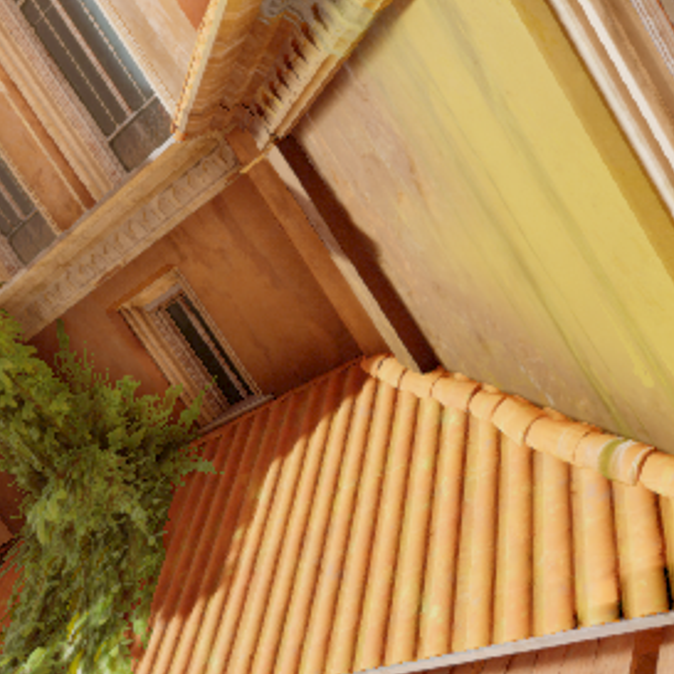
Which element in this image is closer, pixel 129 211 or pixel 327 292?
pixel 327 292

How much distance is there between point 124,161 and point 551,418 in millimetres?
5430

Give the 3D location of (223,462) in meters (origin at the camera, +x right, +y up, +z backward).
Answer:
(-1.20, -1.34, -8.30)

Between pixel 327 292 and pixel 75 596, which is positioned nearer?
pixel 327 292

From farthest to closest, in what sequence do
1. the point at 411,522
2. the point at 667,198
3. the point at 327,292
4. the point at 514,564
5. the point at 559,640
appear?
the point at 327,292
the point at 411,522
the point at 514,564
the point at 559,640
the point at 667,198

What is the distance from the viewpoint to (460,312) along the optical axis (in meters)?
5.67

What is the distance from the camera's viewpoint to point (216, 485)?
8096 mm

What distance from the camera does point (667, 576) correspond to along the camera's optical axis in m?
4.02

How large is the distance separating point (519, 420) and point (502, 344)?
21.0 inches

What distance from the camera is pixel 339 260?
21.8ft

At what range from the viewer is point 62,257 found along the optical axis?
8.46 m

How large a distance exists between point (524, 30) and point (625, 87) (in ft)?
1.63

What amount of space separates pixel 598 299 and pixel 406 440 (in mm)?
2487

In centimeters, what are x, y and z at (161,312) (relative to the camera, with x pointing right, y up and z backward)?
(-204, 28, -916)

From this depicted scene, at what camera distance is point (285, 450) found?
24.7ft

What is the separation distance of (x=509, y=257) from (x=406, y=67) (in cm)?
123

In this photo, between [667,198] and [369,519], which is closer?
[667,198]

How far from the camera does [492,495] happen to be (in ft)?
17.2

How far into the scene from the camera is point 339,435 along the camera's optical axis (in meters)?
7.00

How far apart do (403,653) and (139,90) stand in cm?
594

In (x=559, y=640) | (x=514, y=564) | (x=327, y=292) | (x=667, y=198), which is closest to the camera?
(x=667, y=198)

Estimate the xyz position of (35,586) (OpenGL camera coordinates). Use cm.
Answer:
(-356, -295, -923)

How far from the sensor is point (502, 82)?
378 cm
